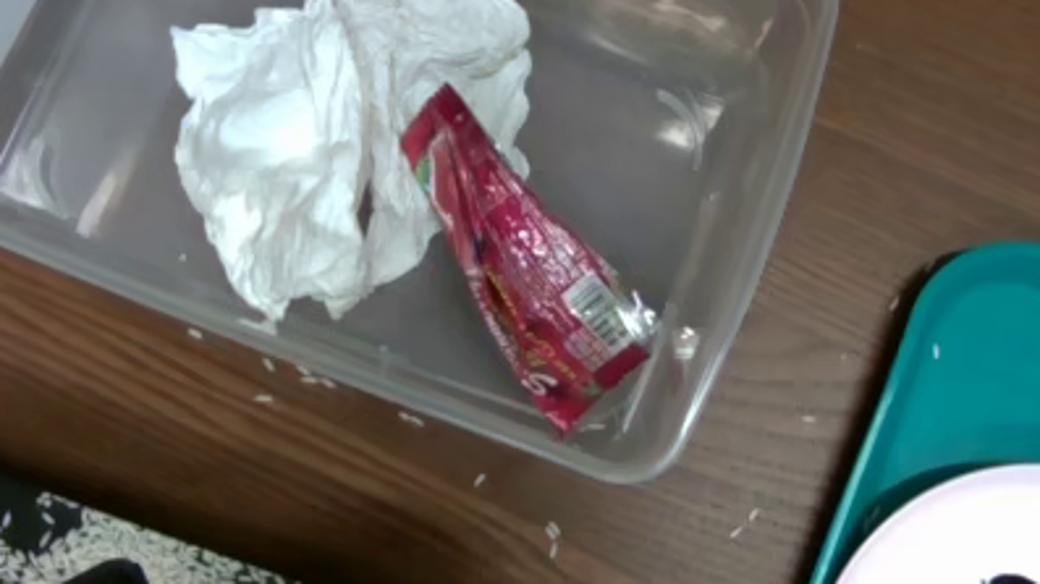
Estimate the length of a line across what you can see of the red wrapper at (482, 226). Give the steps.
Actual size ≈ 13.1 cm
Opposite edges: (404, 133), (614, 385)
Size in pixels = √((614 − 404)² + (385 − 133)²) = 328 px
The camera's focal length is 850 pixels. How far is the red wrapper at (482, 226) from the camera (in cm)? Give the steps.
Depth = focal length × actual size ÷ size in pixels = 850 × 13.1 ÷ 328 = 33.9 cm
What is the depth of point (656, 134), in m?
0.38
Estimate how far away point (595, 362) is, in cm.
33.8
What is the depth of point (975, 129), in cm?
38.3
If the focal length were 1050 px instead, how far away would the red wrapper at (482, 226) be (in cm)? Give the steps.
Depth = focal length × actual size ÷ size in pixels = 1050 × 13.1 ÷ 328 = 41.9 cm
